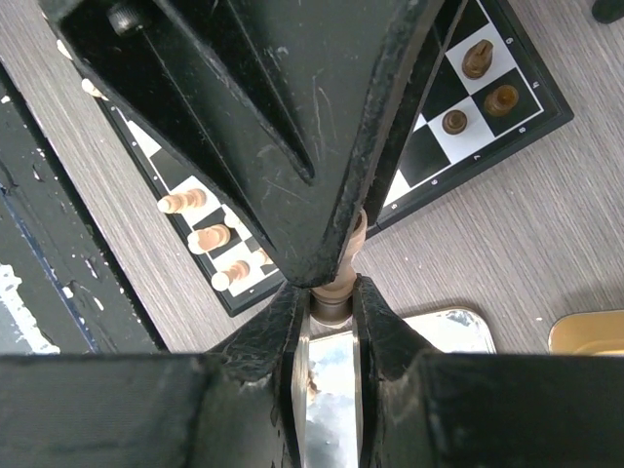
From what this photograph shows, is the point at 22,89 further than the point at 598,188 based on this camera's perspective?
Yes

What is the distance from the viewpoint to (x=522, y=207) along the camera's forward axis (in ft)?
0.922

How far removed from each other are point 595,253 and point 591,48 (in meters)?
0.134

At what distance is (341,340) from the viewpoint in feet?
1.095

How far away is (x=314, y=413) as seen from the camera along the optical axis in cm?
35.2

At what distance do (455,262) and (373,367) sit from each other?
0.824 ft

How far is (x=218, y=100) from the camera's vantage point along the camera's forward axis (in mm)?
89

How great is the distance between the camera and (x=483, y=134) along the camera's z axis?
266 mm

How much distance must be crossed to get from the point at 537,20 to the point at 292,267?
0.846 ft

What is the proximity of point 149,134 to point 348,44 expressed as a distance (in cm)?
4.6

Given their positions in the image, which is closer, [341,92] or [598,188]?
[341,92]

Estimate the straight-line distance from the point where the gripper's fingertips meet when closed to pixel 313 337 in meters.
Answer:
0.203

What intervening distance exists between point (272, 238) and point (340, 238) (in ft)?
0.060

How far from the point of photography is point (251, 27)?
78 mm

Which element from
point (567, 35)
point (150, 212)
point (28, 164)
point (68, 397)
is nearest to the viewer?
point (68, 397)

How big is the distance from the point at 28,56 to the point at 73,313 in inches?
8.99

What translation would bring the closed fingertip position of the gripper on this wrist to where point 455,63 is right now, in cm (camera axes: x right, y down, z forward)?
(8.5, -12.6, 11.4)

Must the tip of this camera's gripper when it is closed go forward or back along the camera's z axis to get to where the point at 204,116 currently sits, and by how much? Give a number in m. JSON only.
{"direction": "back", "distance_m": 0.056}

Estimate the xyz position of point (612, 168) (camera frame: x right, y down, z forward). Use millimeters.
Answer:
(197, -43, 261)

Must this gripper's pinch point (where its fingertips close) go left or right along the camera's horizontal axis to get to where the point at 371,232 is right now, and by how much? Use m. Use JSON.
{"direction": "right", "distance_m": 0.036}

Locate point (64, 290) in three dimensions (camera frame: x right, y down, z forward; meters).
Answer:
(-0.228, 0.052, 0.404)

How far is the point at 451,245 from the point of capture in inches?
11.77

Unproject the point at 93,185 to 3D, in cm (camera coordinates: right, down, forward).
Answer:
(-18.9, -4.2, 37.8)

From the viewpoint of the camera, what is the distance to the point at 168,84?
9.0 centimetres

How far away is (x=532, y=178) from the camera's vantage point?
0.907 ft

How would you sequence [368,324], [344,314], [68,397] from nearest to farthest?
[68,397] → [368,324] → [344,314]
